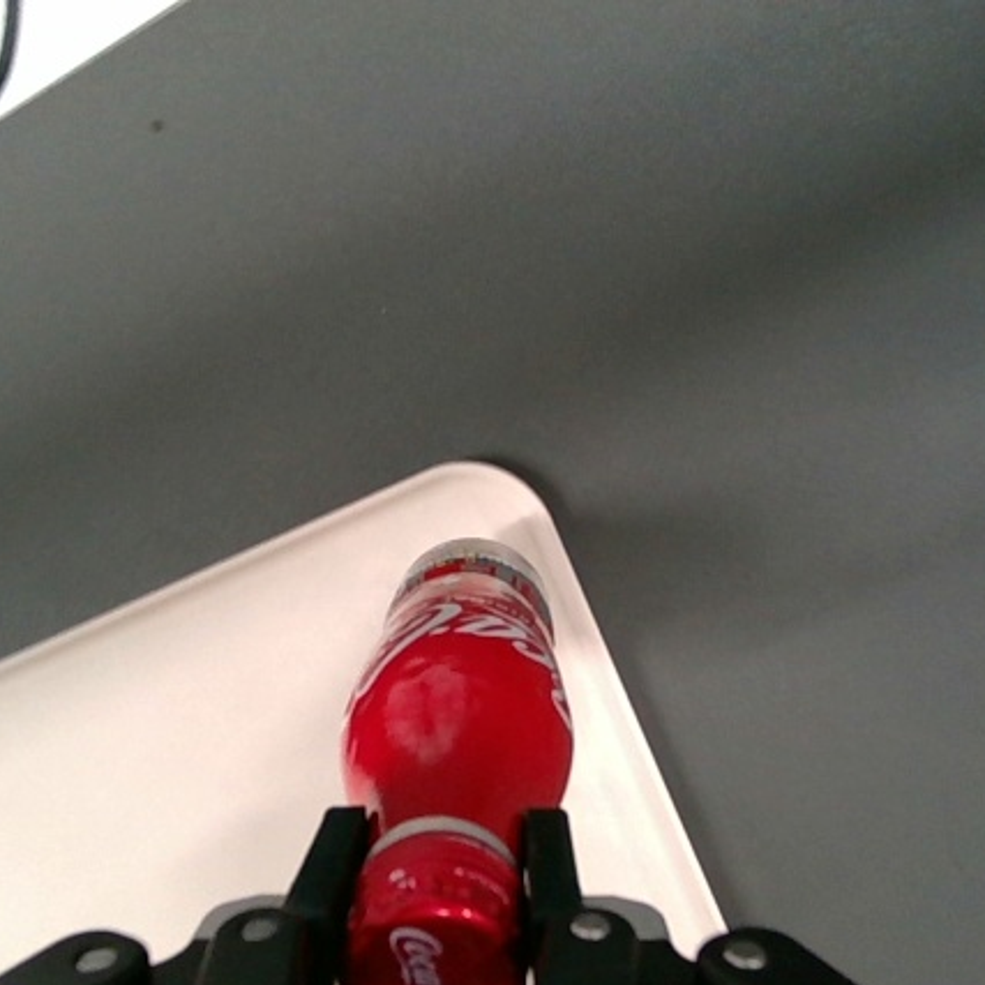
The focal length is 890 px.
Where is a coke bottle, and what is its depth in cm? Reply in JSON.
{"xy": [453, 718], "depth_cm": 16.2}
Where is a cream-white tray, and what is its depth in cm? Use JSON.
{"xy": [68, 787], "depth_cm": 35.6}
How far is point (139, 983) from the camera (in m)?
0.104
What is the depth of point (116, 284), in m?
0.330
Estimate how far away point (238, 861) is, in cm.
35.5
